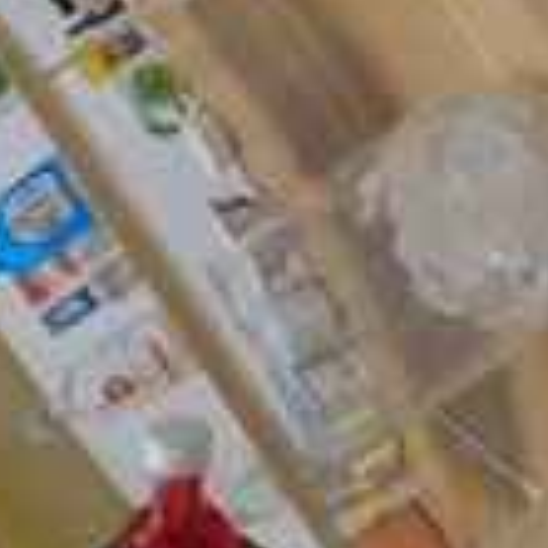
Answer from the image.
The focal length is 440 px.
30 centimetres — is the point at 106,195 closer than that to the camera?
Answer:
yes
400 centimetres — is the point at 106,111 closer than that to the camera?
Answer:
yes
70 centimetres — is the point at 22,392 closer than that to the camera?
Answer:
yes
